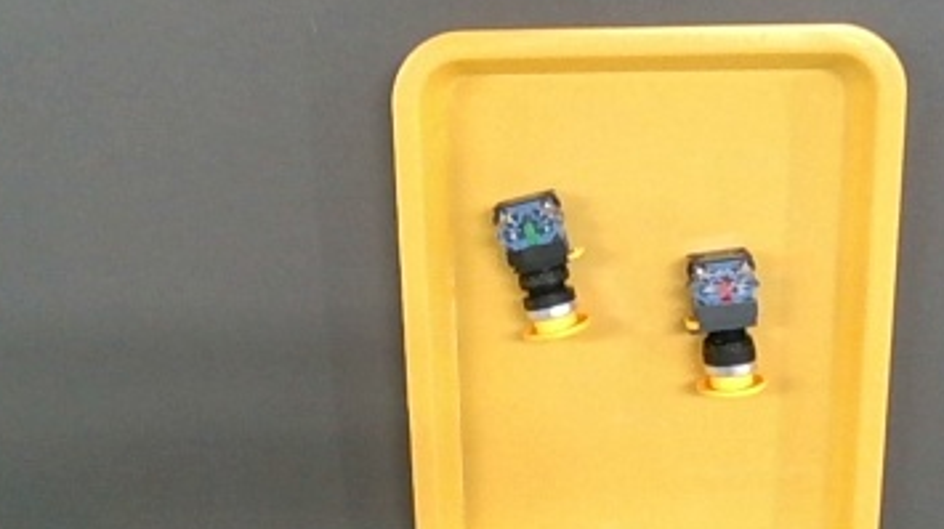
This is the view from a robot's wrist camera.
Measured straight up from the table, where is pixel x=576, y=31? 2.8 centimeters
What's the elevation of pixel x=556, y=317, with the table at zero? 3.3 centimeters
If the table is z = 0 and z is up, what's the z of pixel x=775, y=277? 0.0 centimeters
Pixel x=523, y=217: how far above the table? 3.3 centimeters
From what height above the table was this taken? 57.3 centimeters
